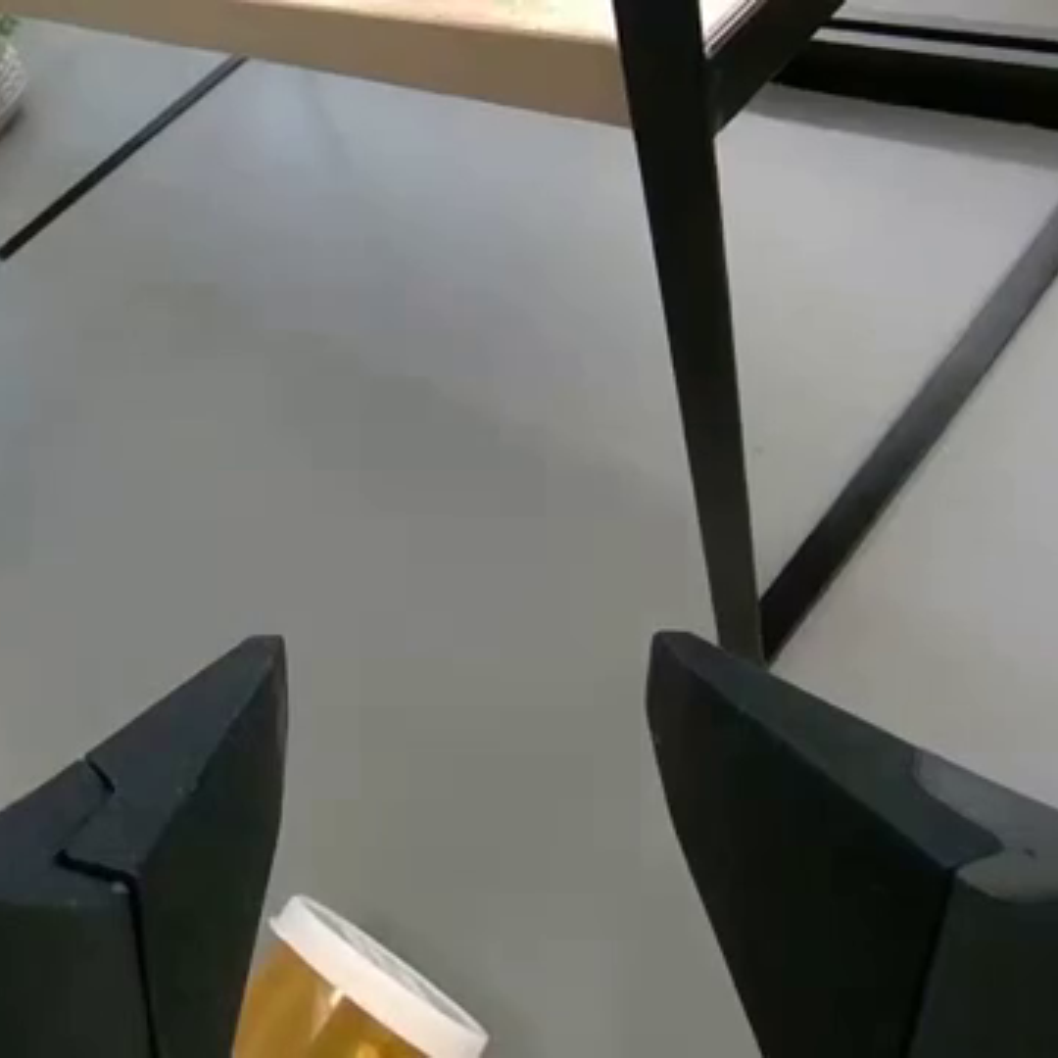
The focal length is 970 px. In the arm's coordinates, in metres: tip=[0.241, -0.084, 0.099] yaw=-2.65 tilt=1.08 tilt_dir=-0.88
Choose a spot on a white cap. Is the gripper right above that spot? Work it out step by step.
White cap: at (324, 938)
Where the gripper would land: (648, 959)
Gap right in the image ≈ -0.053 m
Gap up in the image ≈ -0.002 m
Image right, in the arm's axes = (cos(yaw), sin(yaw)) = (cos(-2.65), sin(-2.65)) = (-0.882, -0.472)
Image up, in the arm's axes = (-sin(yaw), cos(yaw)) = (0.472, -0.882)
Move = gap right × image right + gap up × image up = -0.053 × (-0.882, -0.472) + (-0.002) × (0.472, -0.882) = (0.046, 0.027) m
Goal = tip + move = (0.241, -0.084) + (0.046, 0.027) = (0.287, -0.057) m
Distance to move = √(0.046² + 0.027²) = 0.053 m
Lined up (within 0.02 m)? 0.053 ≥ 0.02, so no
